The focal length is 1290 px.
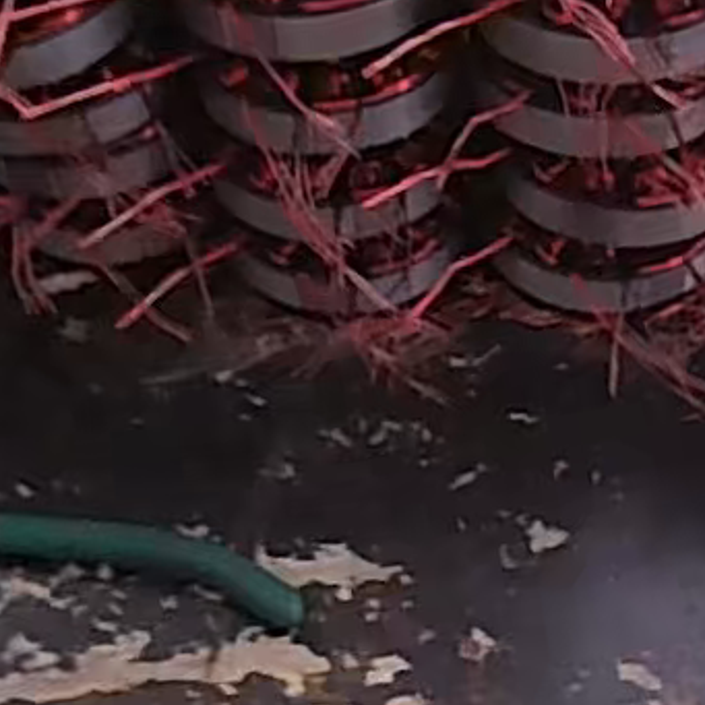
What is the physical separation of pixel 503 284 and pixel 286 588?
0.452 ft

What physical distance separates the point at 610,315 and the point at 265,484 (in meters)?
0.124

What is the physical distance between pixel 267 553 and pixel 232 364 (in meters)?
0.077

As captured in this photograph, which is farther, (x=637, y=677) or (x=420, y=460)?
(x=420, y=460)

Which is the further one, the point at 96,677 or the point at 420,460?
the point at 420,460

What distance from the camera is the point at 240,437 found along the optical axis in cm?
42.8

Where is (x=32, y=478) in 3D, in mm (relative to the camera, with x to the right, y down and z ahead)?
(-102, 40, 422)

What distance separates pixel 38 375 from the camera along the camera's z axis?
44.8cm

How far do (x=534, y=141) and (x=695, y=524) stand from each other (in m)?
0.129

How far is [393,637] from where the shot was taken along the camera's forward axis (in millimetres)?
378

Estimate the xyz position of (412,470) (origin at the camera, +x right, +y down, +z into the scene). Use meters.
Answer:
(0.019, 0.038, 0.413)

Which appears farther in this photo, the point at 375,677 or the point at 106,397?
the point at 106,397

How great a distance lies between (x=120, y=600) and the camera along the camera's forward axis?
0.393 m

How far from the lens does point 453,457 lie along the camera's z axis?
0.415 metres

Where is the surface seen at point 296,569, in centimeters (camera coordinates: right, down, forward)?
(-1.6, 6.5, 39.3)

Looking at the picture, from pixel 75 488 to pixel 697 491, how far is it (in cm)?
19.7

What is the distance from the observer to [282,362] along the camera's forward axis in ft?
1.464

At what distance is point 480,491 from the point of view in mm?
406

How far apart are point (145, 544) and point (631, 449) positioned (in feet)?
0.510

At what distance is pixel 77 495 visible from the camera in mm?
418

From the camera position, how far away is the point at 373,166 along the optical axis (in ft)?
1.364
